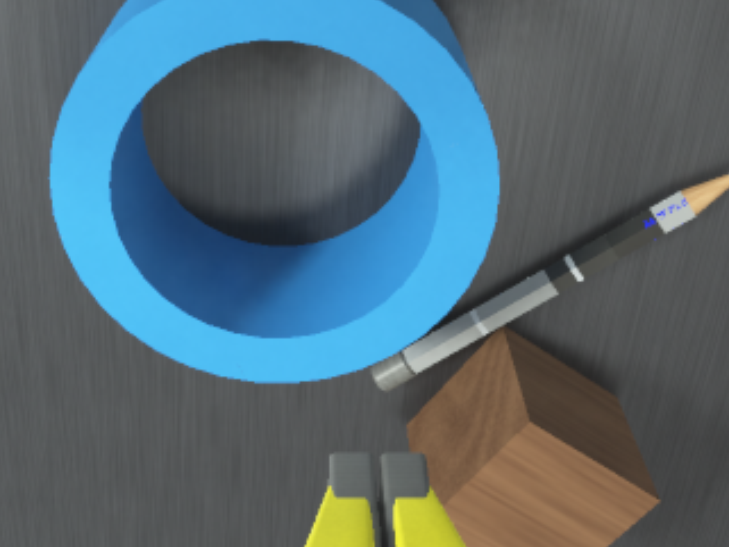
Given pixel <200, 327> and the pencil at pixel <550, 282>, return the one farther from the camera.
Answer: pencil at pixel <550, 282>
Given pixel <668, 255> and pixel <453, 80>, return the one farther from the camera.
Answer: pixel <668, 255>
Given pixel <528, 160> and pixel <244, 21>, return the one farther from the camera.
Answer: pixel <528, 160>
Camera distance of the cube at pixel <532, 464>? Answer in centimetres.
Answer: 27.9
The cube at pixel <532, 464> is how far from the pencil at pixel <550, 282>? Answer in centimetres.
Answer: 5.2
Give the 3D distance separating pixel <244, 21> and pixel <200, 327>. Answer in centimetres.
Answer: 7.8
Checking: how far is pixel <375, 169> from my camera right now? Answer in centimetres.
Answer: 28.5
